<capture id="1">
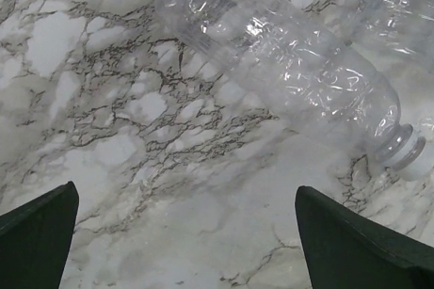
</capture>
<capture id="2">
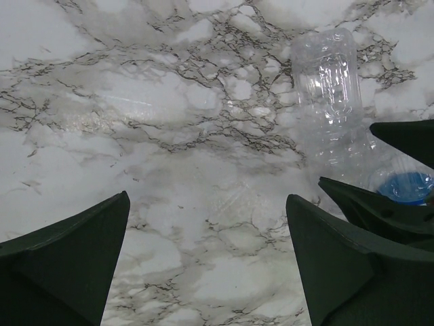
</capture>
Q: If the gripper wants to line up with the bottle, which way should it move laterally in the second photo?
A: Right
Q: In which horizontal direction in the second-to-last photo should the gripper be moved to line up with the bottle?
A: Right
